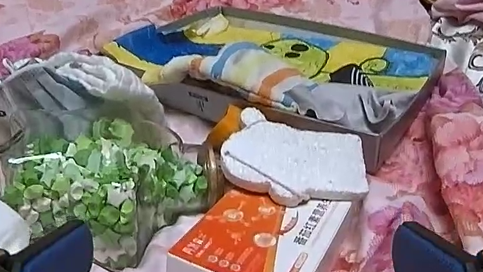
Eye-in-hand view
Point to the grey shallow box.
(377, 145)

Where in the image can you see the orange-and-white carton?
(257, 258)

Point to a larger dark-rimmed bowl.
larger dark-rimmed bowl not visible

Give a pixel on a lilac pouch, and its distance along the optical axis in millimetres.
no lilac pouch in view

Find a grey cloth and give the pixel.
(365, 108)

